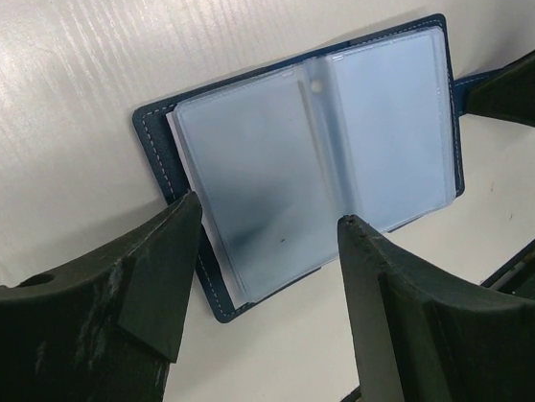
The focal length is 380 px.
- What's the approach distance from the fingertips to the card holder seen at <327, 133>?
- 44mm.
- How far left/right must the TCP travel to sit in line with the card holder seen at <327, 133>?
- 26mm right.
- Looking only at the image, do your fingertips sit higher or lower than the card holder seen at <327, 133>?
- Lower.
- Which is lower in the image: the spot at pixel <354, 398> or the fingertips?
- The spot at pixel <354, 398>.
